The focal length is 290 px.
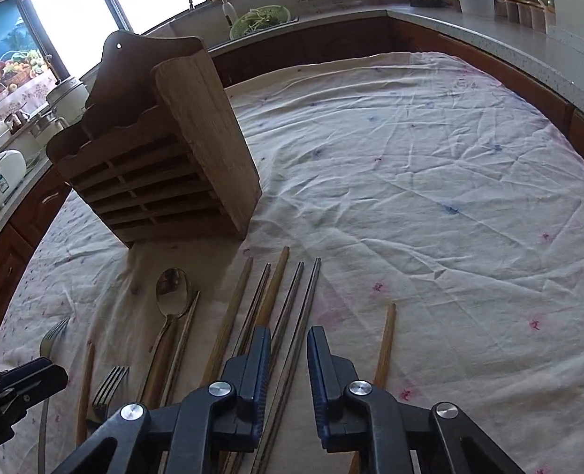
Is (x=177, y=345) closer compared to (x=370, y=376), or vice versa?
(x=370, y=376)

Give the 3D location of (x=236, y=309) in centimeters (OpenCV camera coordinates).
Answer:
(-3.5, 4.5, 17.6)

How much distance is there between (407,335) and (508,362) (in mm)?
59

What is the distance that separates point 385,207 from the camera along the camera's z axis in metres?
0.197

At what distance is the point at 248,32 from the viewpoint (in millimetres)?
1097

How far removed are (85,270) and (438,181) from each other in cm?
35.8

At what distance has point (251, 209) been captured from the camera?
0.230 meters

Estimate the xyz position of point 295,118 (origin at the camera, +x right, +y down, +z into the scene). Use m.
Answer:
(0.005, -0.146, 0.334)

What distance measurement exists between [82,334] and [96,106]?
0.193 meters

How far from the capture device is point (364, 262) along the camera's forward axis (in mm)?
171

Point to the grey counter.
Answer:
(514, 46)

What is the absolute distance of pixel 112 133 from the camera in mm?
155

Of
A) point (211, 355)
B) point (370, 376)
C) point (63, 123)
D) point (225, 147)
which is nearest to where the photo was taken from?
point (370, 376)

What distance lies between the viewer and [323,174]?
241mm

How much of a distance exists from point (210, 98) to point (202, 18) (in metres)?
1.639

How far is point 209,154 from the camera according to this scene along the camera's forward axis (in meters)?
0.177

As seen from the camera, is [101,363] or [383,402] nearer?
[383,402]

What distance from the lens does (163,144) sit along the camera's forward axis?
0.523 feet
